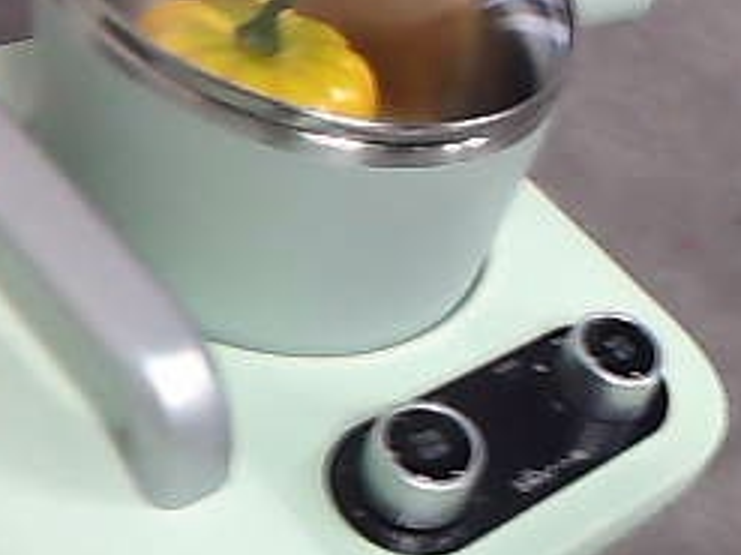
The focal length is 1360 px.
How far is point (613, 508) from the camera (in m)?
0.417
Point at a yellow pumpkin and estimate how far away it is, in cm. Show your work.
Pixel: (286, 55)
Edges: (164, 0), (376, 84)
Size in the image = √((376 − 164)² + (84 − 0)²) = 228 px
True size ≈ 6.7 cm
Distance from the camera = focal length × true size / size in the image = 1360 × 6.7 / 228 = 40.0 cm
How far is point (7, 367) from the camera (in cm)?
33.9
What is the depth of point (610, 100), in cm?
66.1
